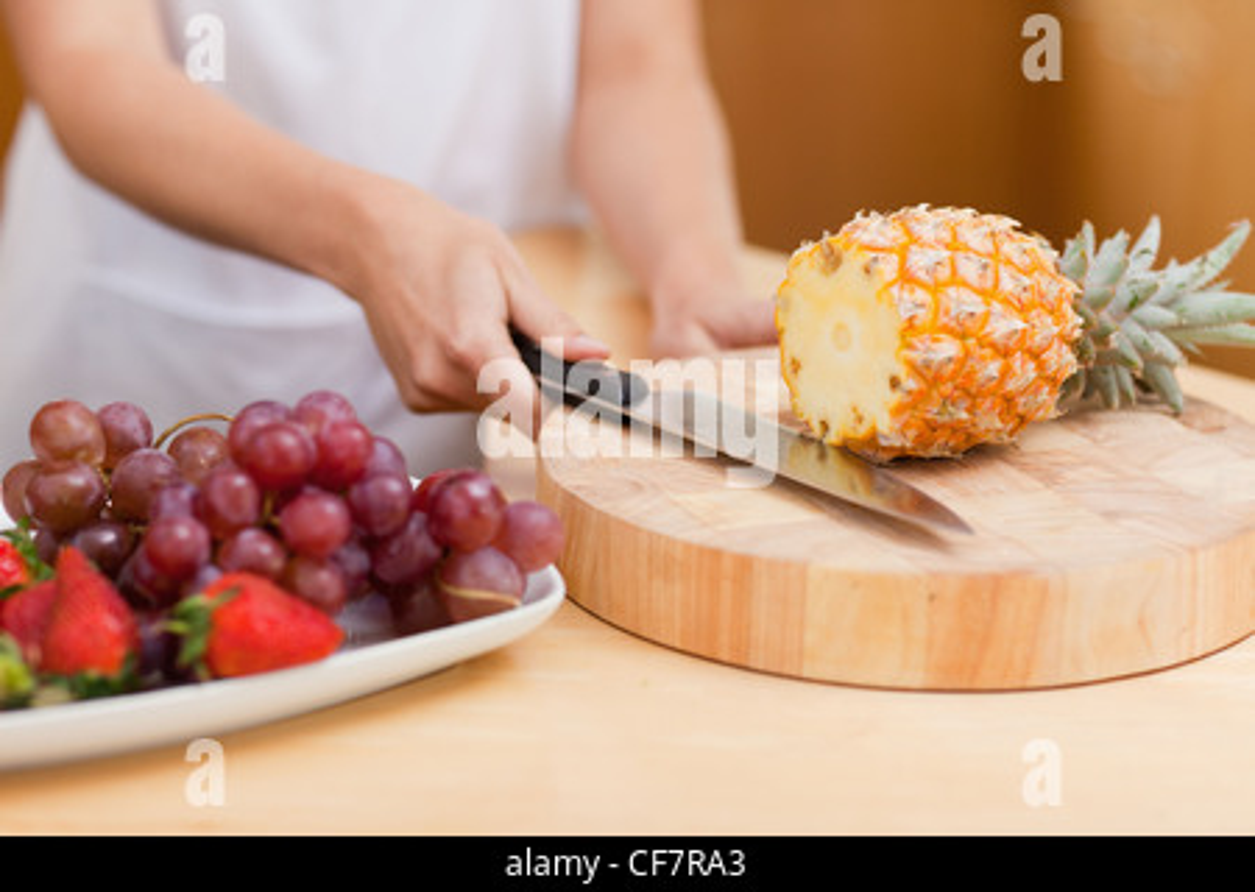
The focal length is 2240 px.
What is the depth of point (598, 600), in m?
0.817
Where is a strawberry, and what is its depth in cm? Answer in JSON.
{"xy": [252, 628], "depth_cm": 67.6}
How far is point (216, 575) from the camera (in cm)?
68.7
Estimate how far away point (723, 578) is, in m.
0.778
